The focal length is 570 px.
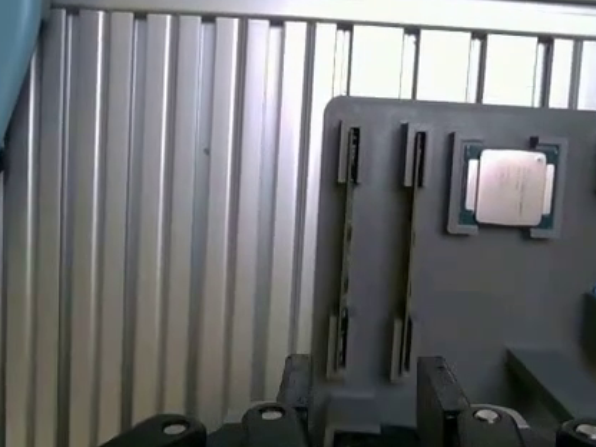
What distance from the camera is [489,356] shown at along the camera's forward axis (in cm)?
33.6

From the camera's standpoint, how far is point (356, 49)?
12.89 inches

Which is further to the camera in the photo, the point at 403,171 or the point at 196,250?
the point at 196,250

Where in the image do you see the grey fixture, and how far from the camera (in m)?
(477, 304), 0.333 m

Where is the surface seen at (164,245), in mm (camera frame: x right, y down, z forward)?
(-81, 13, 344)

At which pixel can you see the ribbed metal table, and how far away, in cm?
[178,231], 34.1 cm

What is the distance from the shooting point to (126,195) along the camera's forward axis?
0.342 metres

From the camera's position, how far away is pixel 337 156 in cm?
32.9

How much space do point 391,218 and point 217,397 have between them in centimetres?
15.4

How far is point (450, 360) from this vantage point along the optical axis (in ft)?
1.105

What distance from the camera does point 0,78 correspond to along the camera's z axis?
292mm

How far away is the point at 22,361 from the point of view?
1.157 feet

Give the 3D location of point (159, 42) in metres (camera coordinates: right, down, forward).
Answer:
(-0.081, -0.107, 0.331)

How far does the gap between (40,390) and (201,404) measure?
0.326 ft

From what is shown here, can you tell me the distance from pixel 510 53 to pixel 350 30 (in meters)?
0.096

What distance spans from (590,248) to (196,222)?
0.772 ft

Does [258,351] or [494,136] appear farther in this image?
[258,351]

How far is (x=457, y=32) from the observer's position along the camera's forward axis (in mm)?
325

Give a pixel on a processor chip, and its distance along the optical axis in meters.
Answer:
(509, 188), 0.312 meters

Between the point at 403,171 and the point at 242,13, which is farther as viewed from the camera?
the point at 242,13
